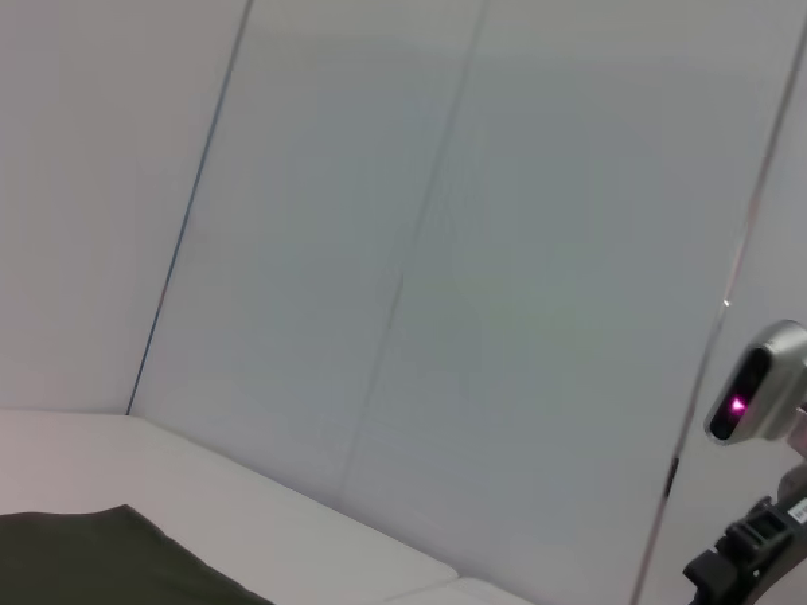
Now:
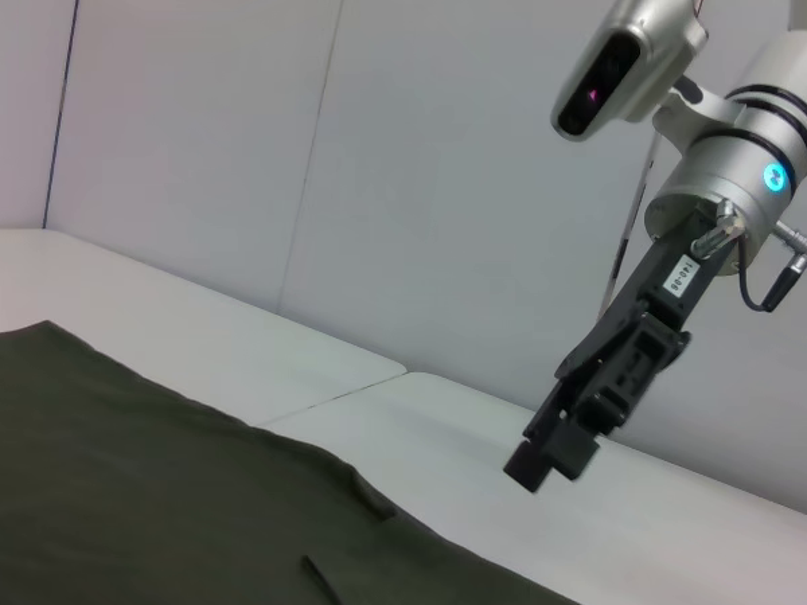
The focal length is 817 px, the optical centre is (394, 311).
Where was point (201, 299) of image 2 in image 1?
[264, 490]
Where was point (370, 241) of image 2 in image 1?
[429, 443]
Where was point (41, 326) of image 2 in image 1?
[119, 509]
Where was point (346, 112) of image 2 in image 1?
[412, 323]
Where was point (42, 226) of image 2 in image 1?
[126, 412]
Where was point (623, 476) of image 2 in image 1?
out of view
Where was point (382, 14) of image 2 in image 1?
[450, 241]
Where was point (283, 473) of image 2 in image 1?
out of view
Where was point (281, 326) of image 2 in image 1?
[338, 521]
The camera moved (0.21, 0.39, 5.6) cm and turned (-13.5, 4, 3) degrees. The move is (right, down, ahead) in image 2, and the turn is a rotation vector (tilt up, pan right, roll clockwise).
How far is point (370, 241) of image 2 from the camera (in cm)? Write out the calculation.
Match in image 1: (429, 443)
Lens distortion: small
Without the rotation = (429, 443) rotated by (13.5, -4, -3) degrees = (373, 249)
Shift in y = 249 − 241 = 8 px, too small to triangulate
Depth ≈ 87.7 cm
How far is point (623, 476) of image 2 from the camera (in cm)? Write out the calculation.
Match in image 1: out of view, so can't triangulate
Depth ≈ 71.0 cm
